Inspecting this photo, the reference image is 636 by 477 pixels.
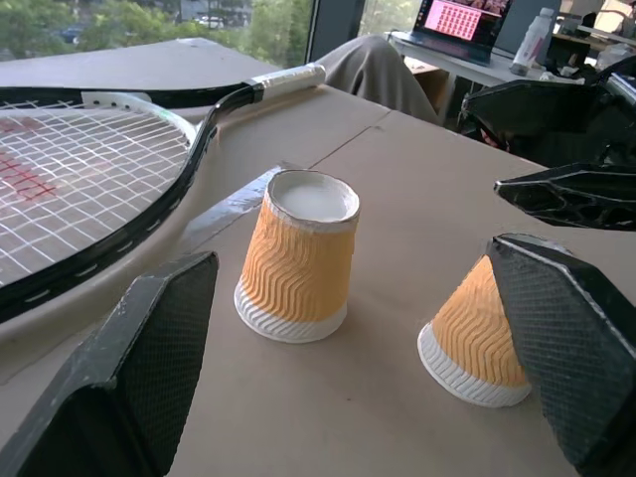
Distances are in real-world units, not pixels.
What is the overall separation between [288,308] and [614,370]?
17.7 centimetres

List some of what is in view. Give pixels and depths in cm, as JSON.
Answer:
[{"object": "laptop", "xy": [460, 18], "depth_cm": 137.7}]

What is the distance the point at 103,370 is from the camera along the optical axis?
58 mm

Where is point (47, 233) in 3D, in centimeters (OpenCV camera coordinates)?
(-18.1, -0.5, 25.9)

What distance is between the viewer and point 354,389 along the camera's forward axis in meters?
0.222

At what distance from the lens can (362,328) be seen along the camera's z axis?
25.9 centimetres

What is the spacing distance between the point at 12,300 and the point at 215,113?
278mm

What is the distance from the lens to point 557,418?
0.074 metres

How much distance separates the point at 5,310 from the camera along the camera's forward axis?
199 millimetres

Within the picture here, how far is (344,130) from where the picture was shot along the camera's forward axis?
517 mm

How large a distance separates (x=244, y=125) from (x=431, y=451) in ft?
1.302

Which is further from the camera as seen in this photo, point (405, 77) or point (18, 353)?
point (405, 77)

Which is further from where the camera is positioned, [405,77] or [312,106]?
[405,77]

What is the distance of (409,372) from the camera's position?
0.239m

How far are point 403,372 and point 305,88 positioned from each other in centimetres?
49.0

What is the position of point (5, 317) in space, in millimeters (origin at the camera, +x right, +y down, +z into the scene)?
(-161, 40, 199)

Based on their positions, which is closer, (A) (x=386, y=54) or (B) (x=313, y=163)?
(B) (x=313, y=163)

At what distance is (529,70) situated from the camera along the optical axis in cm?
131.8
